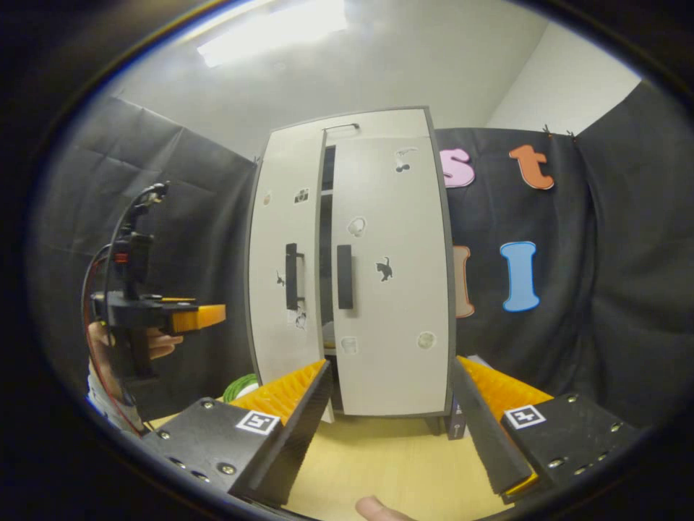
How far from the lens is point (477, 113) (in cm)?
166.6

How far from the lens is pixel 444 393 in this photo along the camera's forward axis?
410 millimetres

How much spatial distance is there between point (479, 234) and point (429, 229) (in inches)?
18.40

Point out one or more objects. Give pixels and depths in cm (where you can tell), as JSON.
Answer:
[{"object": "shoe cabinet", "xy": [356, 265], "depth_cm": 50.7}, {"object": "wooden table", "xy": [385, 464]}]

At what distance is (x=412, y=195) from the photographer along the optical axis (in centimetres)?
48.8

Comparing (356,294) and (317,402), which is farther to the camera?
(356,294)

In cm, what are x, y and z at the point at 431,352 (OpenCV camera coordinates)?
(17.4, 22.2, 43.2)

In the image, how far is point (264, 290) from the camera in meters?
0.57

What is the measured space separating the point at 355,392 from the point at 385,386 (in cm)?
7.9

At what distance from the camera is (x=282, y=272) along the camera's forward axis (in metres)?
0.56

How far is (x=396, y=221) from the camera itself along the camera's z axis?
492 millimetres

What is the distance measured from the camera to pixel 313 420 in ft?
0.30

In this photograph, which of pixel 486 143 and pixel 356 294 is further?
pixel 486 143

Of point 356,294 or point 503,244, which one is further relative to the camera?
point 503,244

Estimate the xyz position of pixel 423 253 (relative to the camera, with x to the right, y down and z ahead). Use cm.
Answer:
(15.8, -1.7, 46.3)

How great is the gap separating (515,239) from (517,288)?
0.726ft

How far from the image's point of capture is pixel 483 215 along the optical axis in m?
0.79

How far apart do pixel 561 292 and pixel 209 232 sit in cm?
161.8
